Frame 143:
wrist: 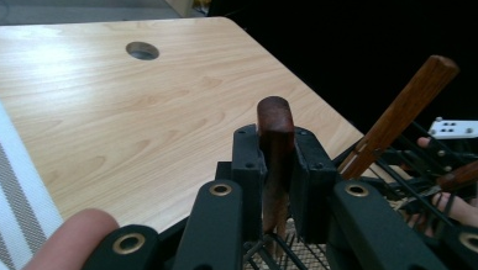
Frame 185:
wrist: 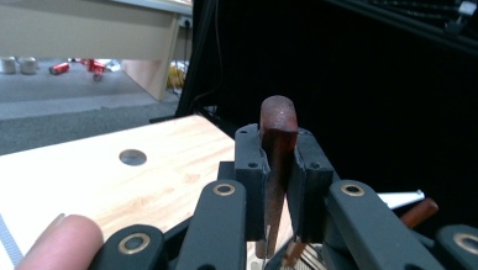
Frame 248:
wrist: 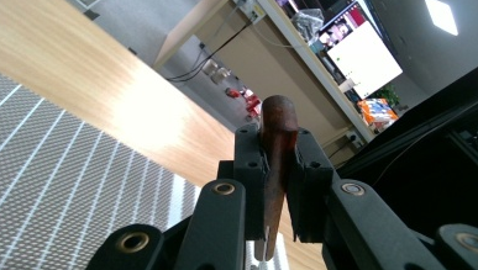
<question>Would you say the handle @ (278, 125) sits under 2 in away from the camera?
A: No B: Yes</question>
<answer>A</answer>
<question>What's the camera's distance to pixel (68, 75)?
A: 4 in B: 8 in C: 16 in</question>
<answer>B</answer>
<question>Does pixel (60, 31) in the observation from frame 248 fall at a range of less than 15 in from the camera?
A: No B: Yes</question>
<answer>B</answer>
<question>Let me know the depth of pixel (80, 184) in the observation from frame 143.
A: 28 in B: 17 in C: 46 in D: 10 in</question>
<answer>D</answer>
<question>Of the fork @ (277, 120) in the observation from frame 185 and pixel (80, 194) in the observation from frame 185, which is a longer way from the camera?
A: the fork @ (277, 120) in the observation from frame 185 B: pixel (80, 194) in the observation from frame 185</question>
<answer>B</answer>
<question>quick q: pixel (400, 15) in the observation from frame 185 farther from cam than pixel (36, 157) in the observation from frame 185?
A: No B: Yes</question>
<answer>B</answer>
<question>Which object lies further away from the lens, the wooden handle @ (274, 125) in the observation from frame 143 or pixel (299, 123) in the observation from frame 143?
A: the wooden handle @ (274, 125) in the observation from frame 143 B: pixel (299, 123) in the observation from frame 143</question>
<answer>B</answer>
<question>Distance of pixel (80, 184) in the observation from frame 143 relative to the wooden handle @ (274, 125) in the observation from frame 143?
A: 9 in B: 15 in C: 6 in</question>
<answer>A</answer>
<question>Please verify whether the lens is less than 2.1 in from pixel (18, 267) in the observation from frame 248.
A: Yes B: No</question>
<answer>B</answer>
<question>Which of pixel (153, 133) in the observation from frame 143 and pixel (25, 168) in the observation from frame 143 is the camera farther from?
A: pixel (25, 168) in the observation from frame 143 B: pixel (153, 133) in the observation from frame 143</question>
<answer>B</answer>
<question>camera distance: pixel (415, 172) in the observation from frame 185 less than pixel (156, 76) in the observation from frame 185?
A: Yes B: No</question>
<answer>A</answer>
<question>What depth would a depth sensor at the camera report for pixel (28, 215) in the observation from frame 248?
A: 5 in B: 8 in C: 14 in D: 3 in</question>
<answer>A</answer>
